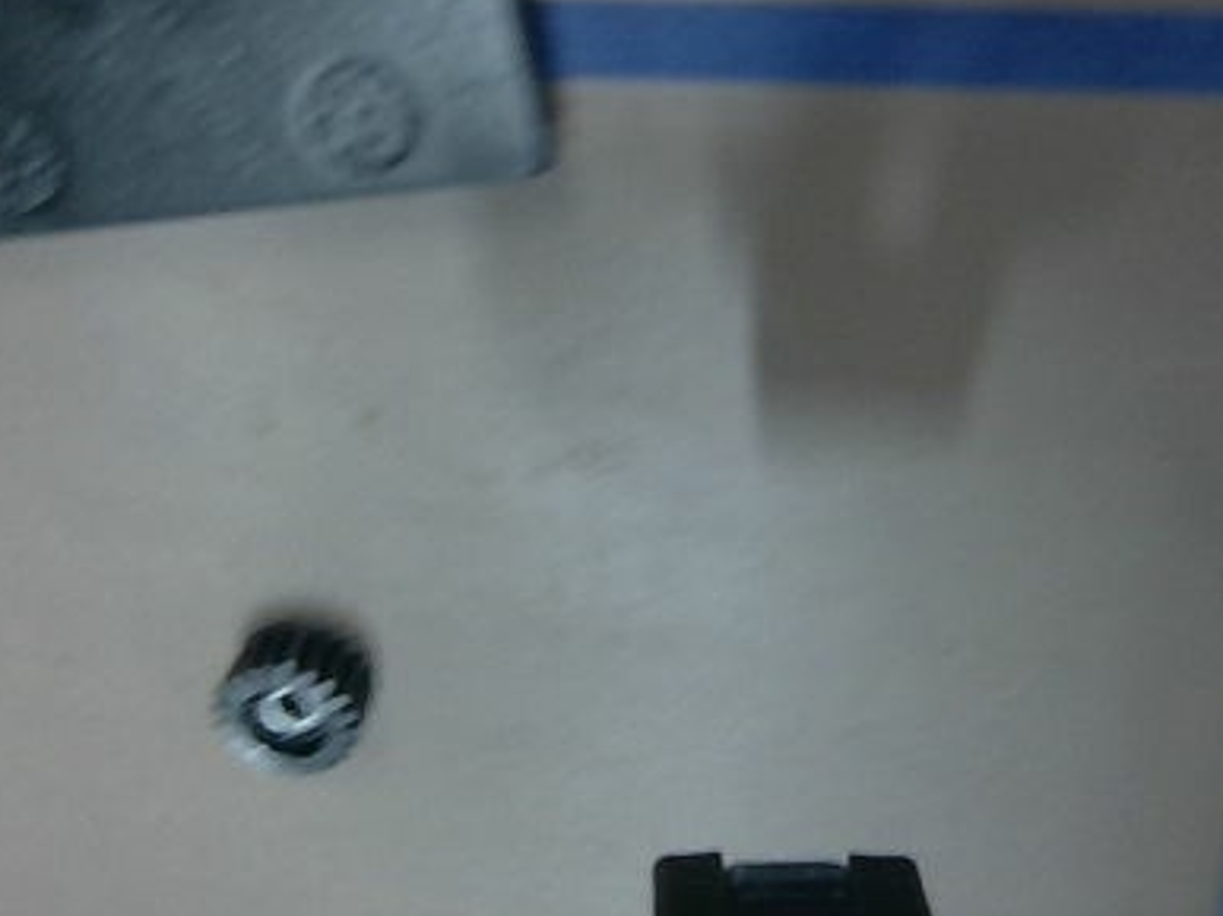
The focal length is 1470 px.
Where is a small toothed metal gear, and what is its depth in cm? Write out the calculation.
Location: (293, 702)
Opposite edges: (218, 684), (365, 709)
Apparent size = √((365 - 218)² + (709 - 684)²) = 149 px
Actual size ≈ 2.2 cm
Depth = focal length × actual size / apparent size = 1470 × 2.2 / 149 = 21.7 cm
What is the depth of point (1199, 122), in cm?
17.8
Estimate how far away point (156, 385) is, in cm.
20.5
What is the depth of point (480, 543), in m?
0.212
